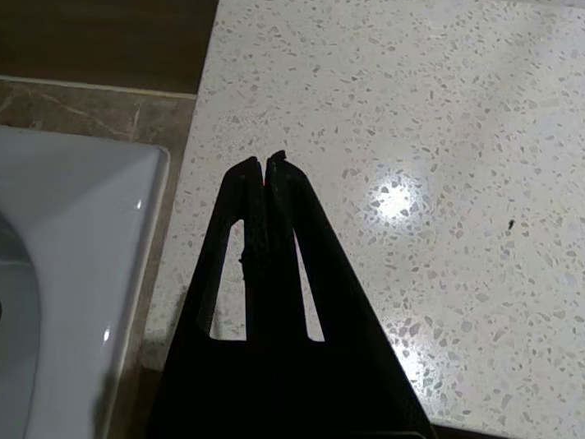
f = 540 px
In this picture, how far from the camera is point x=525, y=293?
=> Roughly 29.9 cm.
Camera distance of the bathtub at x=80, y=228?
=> Approximately 53.5 cm.
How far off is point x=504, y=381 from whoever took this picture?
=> 28.6 cm, roughly.
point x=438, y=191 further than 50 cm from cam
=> No.
